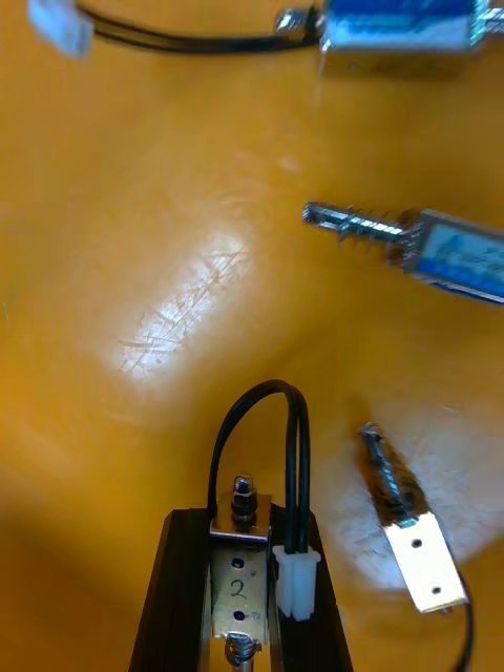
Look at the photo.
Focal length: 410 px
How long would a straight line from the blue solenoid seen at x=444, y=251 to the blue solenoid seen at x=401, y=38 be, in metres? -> 0.042 m
